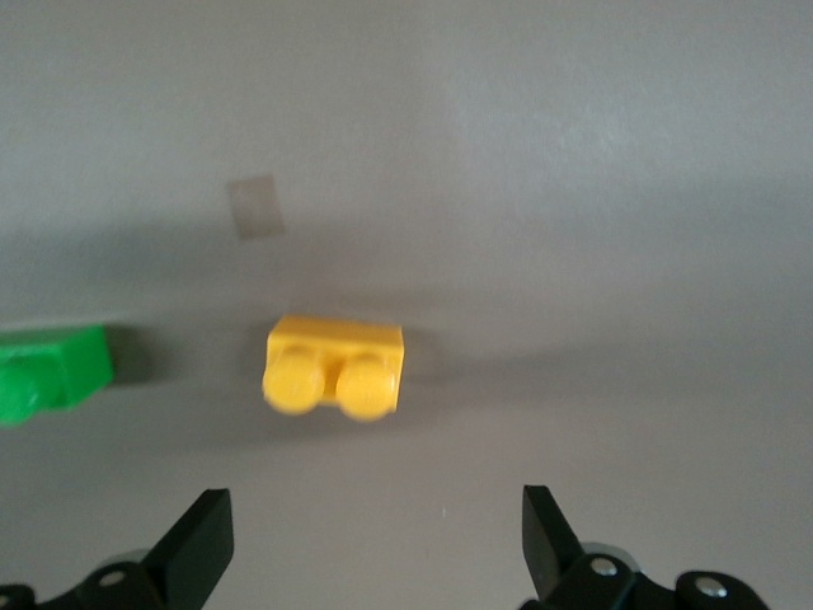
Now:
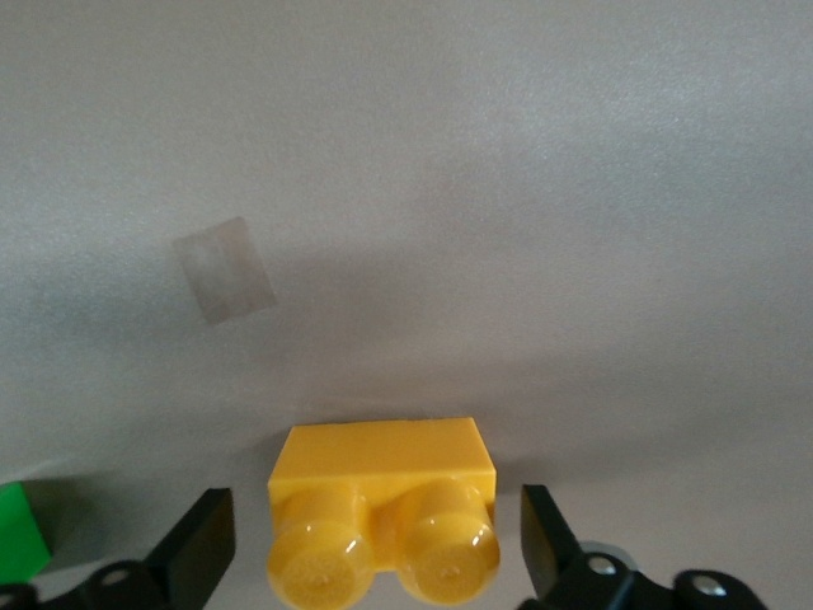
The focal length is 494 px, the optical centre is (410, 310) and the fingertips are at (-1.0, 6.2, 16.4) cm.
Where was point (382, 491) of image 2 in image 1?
[335, 351]
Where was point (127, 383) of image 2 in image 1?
[181, 270]
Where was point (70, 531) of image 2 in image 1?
[130, 361]
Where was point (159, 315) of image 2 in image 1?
[209, 229]
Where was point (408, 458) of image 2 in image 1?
[354, 338]
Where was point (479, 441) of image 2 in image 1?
[400, 337]
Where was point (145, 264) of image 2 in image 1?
[204, 195]
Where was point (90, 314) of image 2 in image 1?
[164, 222]
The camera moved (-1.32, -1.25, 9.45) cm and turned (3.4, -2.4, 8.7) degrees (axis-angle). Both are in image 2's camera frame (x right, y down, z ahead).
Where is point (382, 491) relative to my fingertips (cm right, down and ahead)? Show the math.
Same point in image 1: (335, 351)
Lens distortion: small
With the camera's turn undone = (335, 351) rotated by (-3.4, 2.4, -8.7) degrees = (365, 390)
Parallax in y = 390 - 491 = -101 px
Pixels from centre = 390 - 310 = 80 px
Depth = (focal length · move down - pixels from centre · move ahead) / parallax = (494 · (-1.25) - 80 · 9.45) / (-101) = (-617.5 - 756) / (-101) = -1373.5 / (-101) = 13.6 cm
Right of the camera = (x - centre x) · depth / focal length = (382 - 410) · 13.6 / 494 = -0.8 cm
Down from the camera = (y - centre y) · depth / focal length = (491 - 310) · 13.6 / 494 = 5.0 cm
From the fingertips = (right, down, depth) - fingertips = (-0.8, 5.0, 13.6) - (-1.0, 6.2, 16.4) = (0.2, -1.2, -2.8) cm
Between the fingers? maybe
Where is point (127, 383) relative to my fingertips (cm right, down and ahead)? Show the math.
Same point in image 1: (181, 270)
Lens distortion: small
With the camera's turn undone = (181, 270) rotated by (-3.4, 2.4, -8.7) degrees = (205, 333)
Parallax in x = 205 - 127 = 78 px
Pixels from centre = 205 - 410 = -205 px
Depth = (focal length · move right - pixels from centre · move ahead) / parallax = (494 · (-1.32) - (-205) · 9.45) / 78 = (-652.08 - (-1937.25)) / 78 = 1285.17 / 78 = 16.5 cm
Right of the camera = (x - centre x) · depth / focal length = (127 - 410) · 16.5 / 494 = -9.5 cm
Down from the camera = (y - centre y) · depth / focal length = (383 - 310) · 16.5 / 494 = 2.4 cm
From the fingertips = (right, down, depth) - fingertips = (-9.5, 2.4, 16.5) - (-1.0, 6.2, 16.4) = (-8.5, -3.8, 0.1) cm
Between the fingers? no
